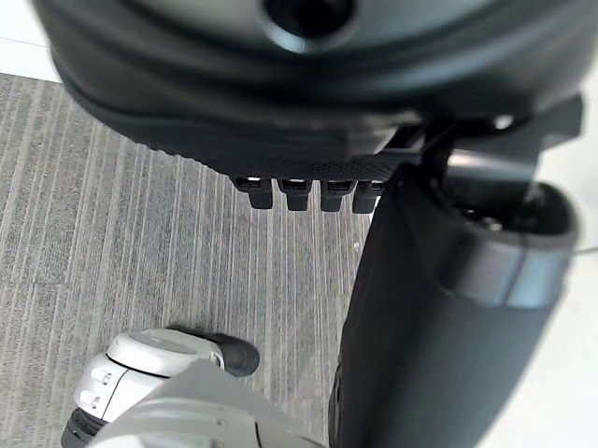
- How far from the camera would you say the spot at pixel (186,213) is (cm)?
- Close to 60.2 cm.
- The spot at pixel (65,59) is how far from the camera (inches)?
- 1.9 in, roughly.
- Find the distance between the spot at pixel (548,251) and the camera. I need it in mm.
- Roughly 44 mm.
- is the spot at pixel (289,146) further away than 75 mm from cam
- no
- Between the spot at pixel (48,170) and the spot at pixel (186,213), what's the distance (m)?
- About 0.256 m, straight-line.
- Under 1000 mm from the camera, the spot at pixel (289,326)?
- yes
